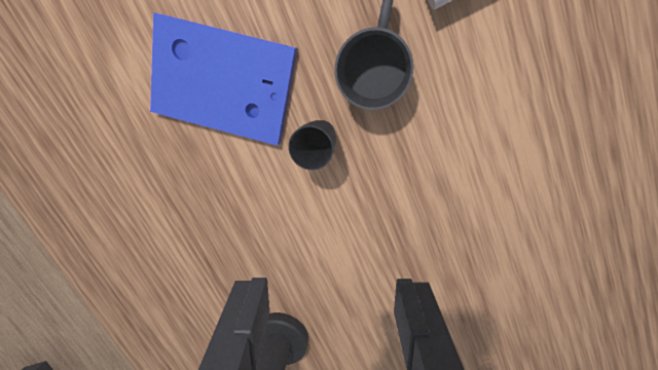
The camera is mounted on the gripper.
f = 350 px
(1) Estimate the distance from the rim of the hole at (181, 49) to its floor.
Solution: ~0.3 inches.
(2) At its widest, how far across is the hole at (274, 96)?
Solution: ~0.4 inches.
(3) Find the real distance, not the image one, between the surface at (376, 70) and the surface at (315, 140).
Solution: ~4.4 inches.
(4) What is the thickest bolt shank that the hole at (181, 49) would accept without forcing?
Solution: ~0.9 inches.
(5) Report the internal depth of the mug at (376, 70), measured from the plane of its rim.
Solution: ~2.4 inches.
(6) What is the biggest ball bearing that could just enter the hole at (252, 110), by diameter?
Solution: ~0.7 inches.
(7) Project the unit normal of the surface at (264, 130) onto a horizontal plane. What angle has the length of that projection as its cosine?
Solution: ~90°.
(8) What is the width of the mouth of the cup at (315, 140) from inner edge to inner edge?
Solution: ~1.8 inches.
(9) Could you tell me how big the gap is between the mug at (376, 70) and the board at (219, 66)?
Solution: ~2.2 inches.
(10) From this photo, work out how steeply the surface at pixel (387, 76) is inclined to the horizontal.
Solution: ~0°.
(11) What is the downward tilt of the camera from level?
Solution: ~68°.
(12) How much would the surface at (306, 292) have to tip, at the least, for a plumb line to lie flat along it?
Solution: ~90°.
